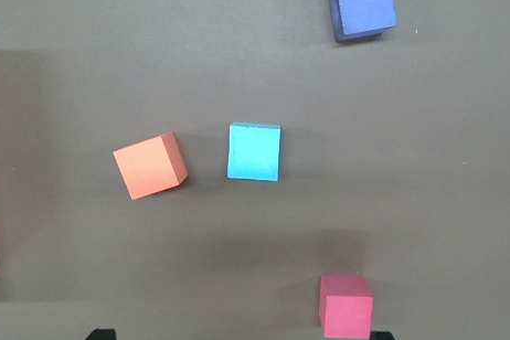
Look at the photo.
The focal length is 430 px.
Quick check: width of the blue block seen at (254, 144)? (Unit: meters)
0.057
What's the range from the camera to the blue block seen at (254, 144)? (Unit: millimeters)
488
